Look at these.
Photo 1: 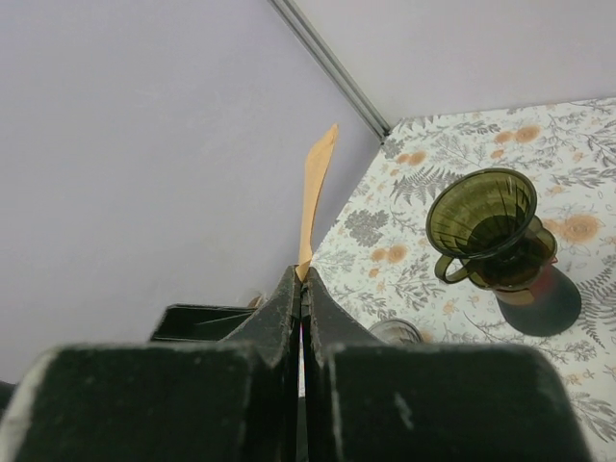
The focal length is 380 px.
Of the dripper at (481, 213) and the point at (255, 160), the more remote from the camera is the point at (255, 160).
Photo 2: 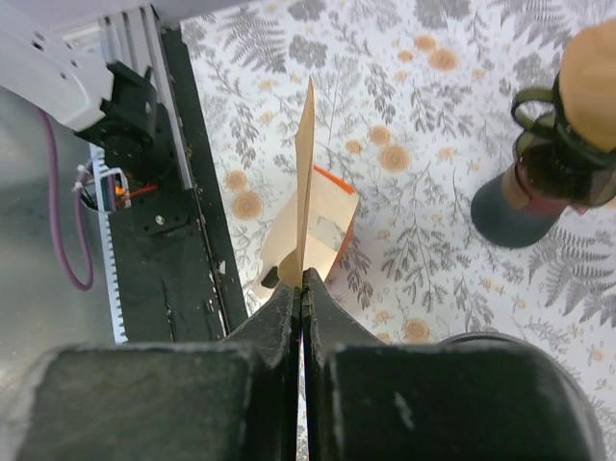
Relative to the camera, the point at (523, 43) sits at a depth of 54.7 centimeters.
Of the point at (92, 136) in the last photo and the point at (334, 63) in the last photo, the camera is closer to the point at (92, 136) in the last photo.
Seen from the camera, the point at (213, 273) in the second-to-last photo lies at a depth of 80.0 centimeters.
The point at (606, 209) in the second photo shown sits 45.3 centimeters from the camera.
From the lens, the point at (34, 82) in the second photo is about 32.5 centimeters away.
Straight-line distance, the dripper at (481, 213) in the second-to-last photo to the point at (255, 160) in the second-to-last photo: 52.1 centimeters.
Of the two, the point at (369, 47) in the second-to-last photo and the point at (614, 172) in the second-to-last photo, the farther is the point at (369, 47) in the second-to-last photo.
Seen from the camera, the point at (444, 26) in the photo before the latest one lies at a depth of 63.8 centimeters.
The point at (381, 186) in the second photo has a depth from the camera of 48.4 centimeters.
